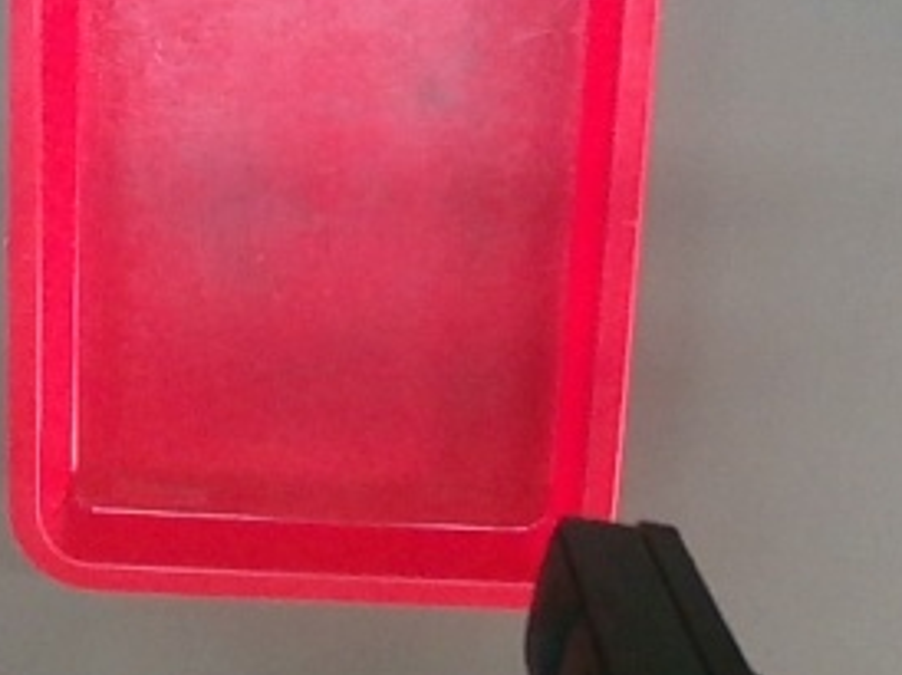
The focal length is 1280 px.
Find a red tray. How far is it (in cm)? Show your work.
Location: (334, 64)
Opposite edges: (10, 198), (638, 226)
Size in the image = √((638 − 10)² + (226 − 198)²) = 629 px
Physical size ≈ 26.3 cm
Depth = focal length × physical size ÷ size in the image = 1280 × 26.3 ÷ 629 = 53.5 cm
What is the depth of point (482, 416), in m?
0.573
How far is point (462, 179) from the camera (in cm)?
55.8
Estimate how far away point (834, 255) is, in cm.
56.3
